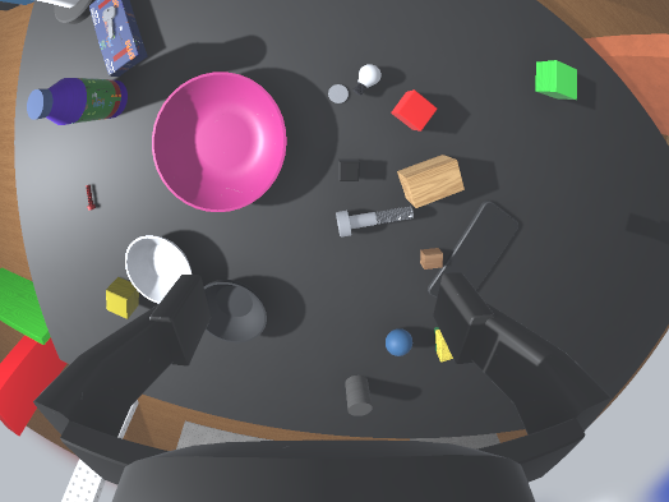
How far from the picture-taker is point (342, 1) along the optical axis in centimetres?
25.0

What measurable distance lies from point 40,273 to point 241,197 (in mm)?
475

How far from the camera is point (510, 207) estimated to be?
369 mm

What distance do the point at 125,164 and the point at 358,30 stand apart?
332 mm

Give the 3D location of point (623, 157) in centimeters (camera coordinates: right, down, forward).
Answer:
(52.7, -17.5, 33.4)

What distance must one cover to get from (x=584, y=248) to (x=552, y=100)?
0.908 ft

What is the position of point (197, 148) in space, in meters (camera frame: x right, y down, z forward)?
(-0.161, -0.123, 0.310)

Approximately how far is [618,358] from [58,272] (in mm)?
1499

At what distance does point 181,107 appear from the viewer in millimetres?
274

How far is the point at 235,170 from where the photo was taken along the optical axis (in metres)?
0.33

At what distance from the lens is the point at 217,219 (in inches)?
13.93

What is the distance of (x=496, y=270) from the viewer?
0.41 m

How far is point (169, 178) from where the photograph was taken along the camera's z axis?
0.30m

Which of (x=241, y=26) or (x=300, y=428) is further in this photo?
(x=300, y=428)

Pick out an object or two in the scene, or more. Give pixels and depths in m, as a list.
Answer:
- block (347, 170): 0.317 m
- bolt (370, 219): 0.343 m
- coin (337, 93): 0.298 m
- cube (414, 110): 0.281 m
- bulb (367, 78): 0.275 m
- bowl (218, 142): 0.309 m

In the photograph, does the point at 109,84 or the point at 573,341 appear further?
the point at 573,341

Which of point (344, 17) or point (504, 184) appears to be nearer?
point (344, 17)

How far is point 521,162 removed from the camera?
1.119 feet
